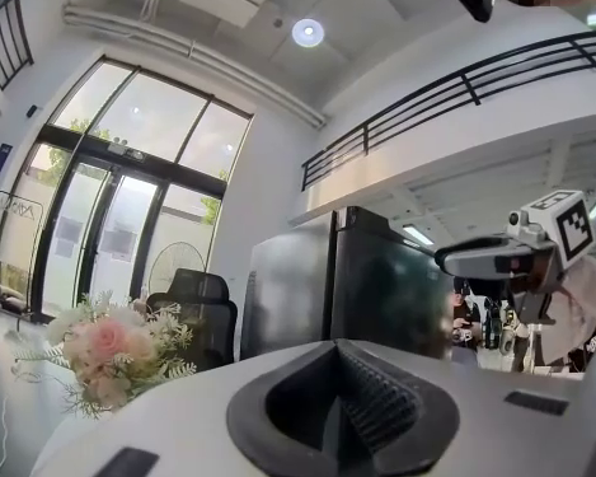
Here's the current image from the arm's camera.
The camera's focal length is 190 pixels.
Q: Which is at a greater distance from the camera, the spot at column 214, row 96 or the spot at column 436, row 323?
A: the spot at column 214, row 96
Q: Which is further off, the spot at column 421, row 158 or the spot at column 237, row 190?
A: the spot at column 237, row 190
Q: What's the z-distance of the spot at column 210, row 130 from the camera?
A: 3.34 m
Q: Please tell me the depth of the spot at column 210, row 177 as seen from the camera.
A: 3.15 m
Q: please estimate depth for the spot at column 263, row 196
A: 3.45 m
